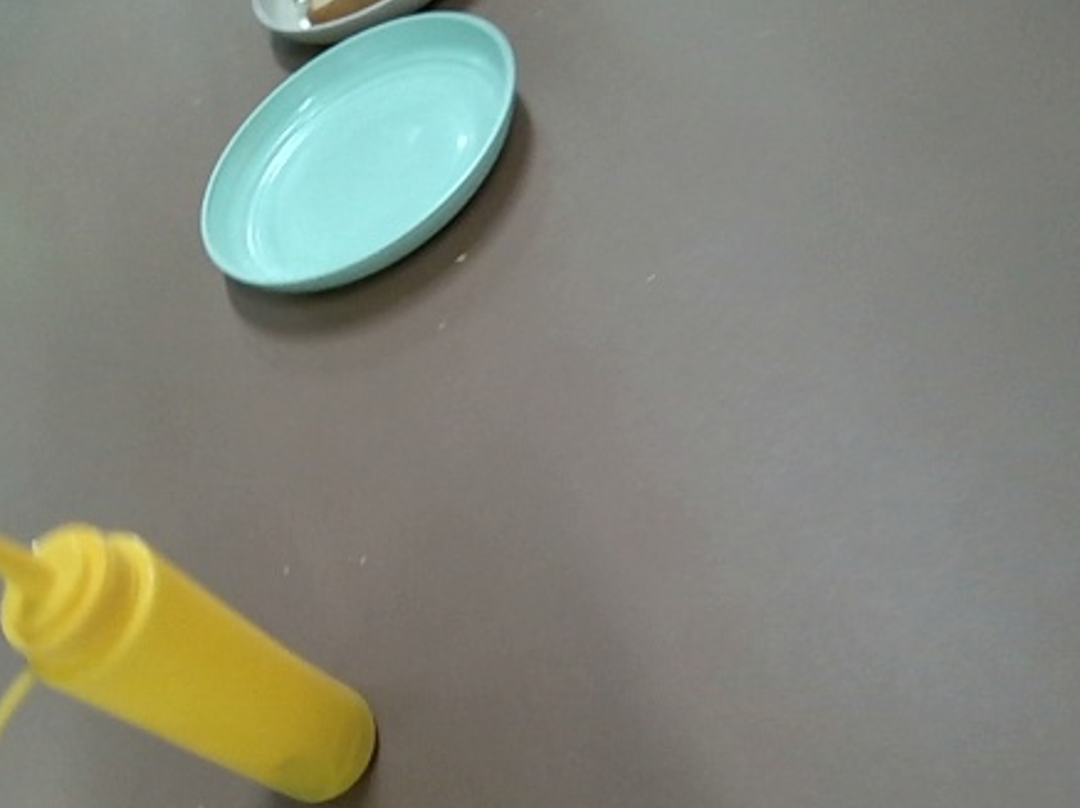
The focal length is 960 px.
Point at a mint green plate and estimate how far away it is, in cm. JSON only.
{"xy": [374, 147], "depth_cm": 54.7}
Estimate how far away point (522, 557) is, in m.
0.377
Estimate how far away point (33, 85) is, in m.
0.837
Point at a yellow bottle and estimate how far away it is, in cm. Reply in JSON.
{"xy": [105, 618], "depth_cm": 25.9}
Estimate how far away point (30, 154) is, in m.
0.768
